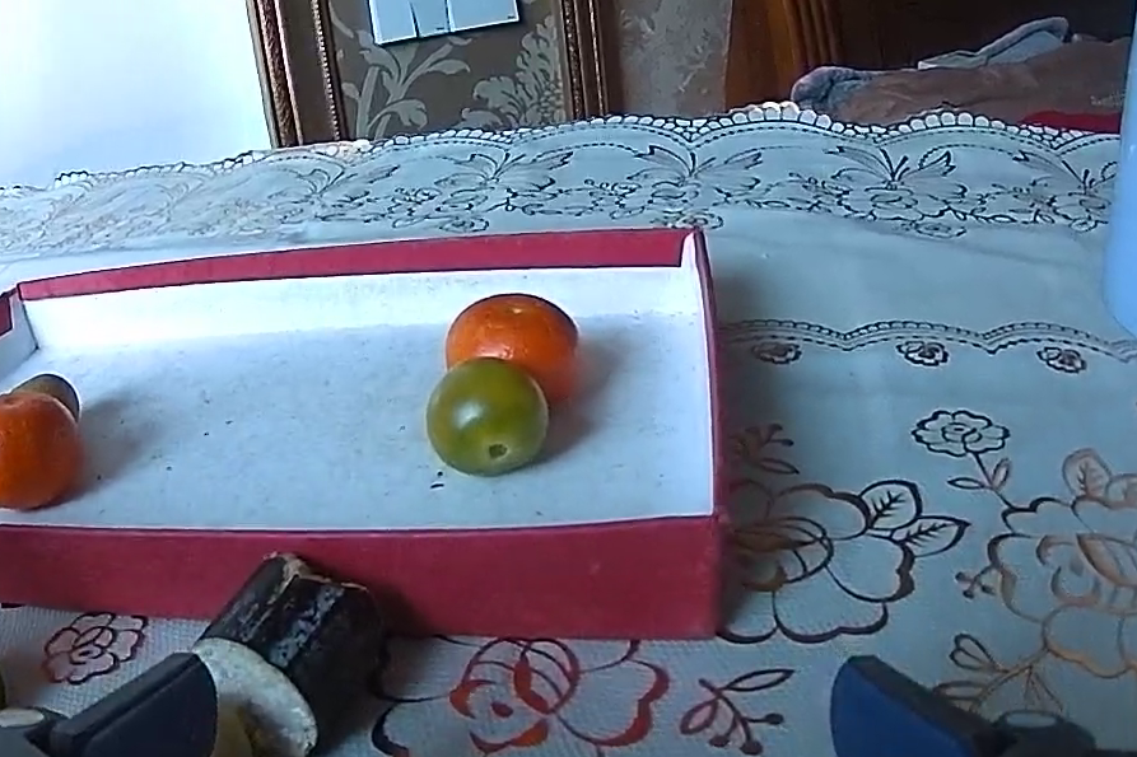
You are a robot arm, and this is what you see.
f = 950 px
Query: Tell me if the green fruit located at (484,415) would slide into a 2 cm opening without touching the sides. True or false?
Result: false
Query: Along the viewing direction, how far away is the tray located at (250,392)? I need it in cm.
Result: ~34.4 cm
